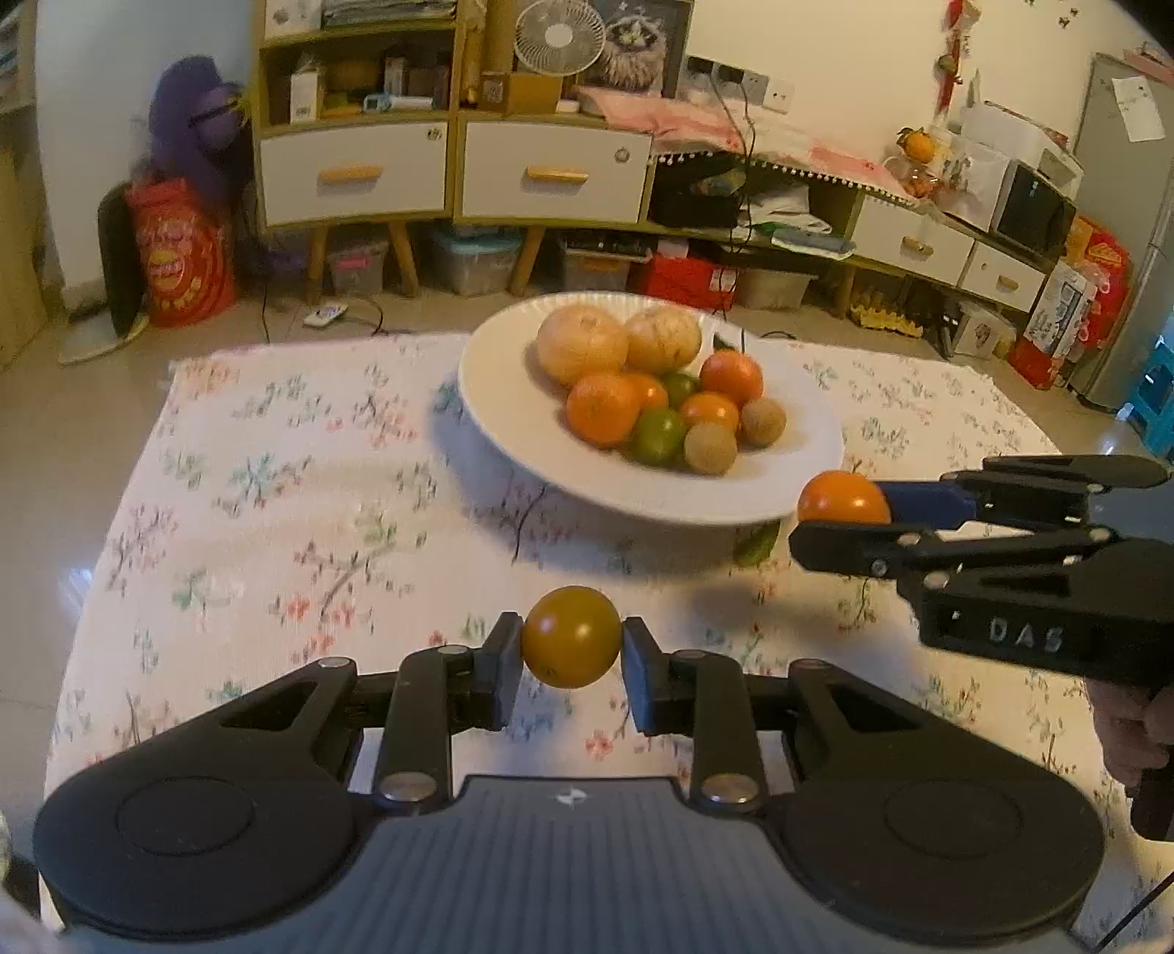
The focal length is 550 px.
Input: how wide the orange fruit at 605,402 is? Tell me briefly.
Output: 3.7 cm or so.
Input: Which one is deeper in the image, the red bag at 185,256 or the orange fruit at 605,402? Answer in a sentence.
Output: That would be the red bag.
Input: what depth is the white plate at 515,405 at
Tell me briefly.
Output: 28.0 cm.
